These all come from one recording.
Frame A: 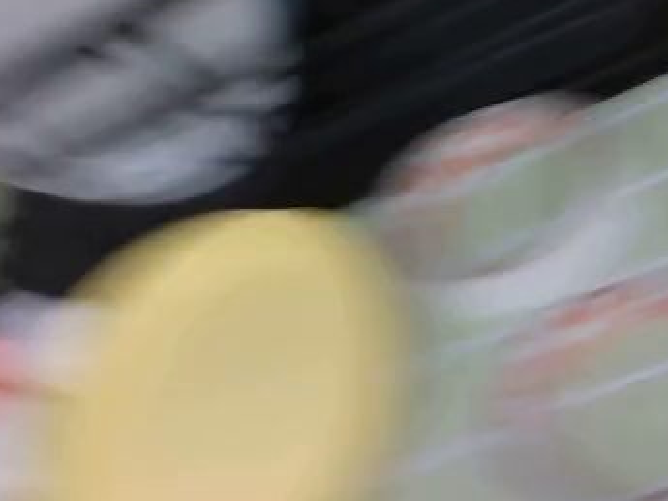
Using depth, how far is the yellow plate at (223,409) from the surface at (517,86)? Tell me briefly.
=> About 17.2cm.
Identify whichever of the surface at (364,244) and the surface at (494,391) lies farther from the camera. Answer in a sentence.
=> That would be the surface at (364,244).
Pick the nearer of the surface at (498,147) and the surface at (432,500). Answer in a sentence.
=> The surface at (432,500) sits closer.
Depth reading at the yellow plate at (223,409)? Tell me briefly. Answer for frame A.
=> Roughly 44.9cm from the viewpoint.
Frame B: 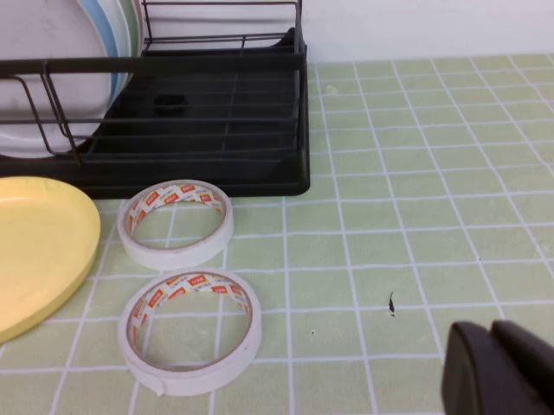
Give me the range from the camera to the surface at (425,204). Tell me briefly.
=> Maybe 43.4cm.
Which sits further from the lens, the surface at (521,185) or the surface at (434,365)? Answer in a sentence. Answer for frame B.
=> The surface at (521,185) is deeper.
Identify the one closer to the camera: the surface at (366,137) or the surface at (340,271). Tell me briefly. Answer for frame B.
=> The surface at (340,271), by the look of it.
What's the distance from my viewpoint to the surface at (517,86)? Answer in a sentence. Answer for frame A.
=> It's roughly 46.4cm from the lens.
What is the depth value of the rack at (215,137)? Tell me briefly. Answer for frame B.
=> 46.6cm.
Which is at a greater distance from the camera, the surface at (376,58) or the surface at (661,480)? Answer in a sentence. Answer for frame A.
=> The surface at (376,58) is the farther one.
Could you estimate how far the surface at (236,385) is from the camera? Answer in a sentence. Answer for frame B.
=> The camera is 31.0cm from the surface at (236,385).
